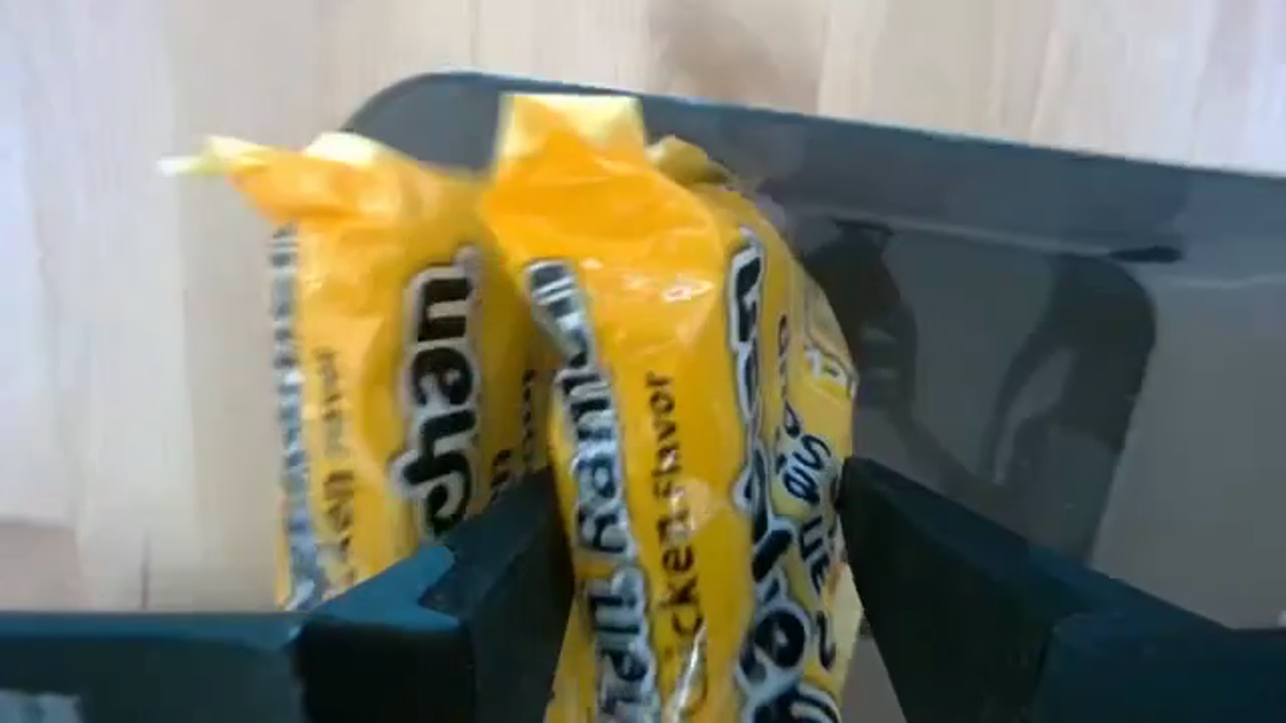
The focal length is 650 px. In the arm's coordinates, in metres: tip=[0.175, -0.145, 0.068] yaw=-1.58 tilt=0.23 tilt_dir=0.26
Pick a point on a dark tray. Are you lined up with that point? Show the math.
Dark tray: at (1005, 262)
Going straight down, the gripper lands at: (708, 481)
Offset right in the picture ≈ 0.082 m
Offset up in the picture ≈ 0.038 m
Picture right, in the arm's axes = (cos(yaw), sin(yaw)) = (cos(-1.58), sin(-1.58)) = (-0.009, -1.000)
Picture up, in the arm's axes = (-sin(yaw), cos(yaw)) = (1.000, -0.009)
Move = offset right × picture right + offset up × picture up = 0.082 × (-0.009, -1.000) + 0.038 × (1.000, -0.009) = (0.037, -0.082) m
Goal = tip + move = (0.175, -0.145) + (0.037, -0.082) = (0.212, -0.227) m
Length of the move = √(0.037² + (-0.082)²) = 0.090 m
Lined up (within 0.02 m)? 0.090 ≥ 0.02, so no
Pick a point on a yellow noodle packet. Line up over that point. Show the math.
Yellow noodle packet: at (664, 402)
Going straight down, the gripper lands at: (708, 481)
Offset right in the picture ≈ -0.006 m
Offset up in the picture ≈ 0.019 m
Picture right, in the arm's axes = (cos(yaw), sin(yaw)) = (cos(-1.58), sin(-1.58)) = (-0.009, -1.000)
Picture up, in the arm's axes = (-sin(yaw), cos(yaw)) = (1.000, -0.009)
Move = offset right × picture right + offset up × picture up = -0.006 × (-0.009, -1.000) + 0.019 × (1.000, -0.009) = (0.019, 0.006) m
Goal = tip + move = (0.175, -0.145) + (0.019, 0.006) = (0.194, -0.139) m
Length of the move = √(0.019² + 0.006²) = 0.01992 m
Lined up before the move (within 0.02 m)? 0.01992 < 0.02, so yes
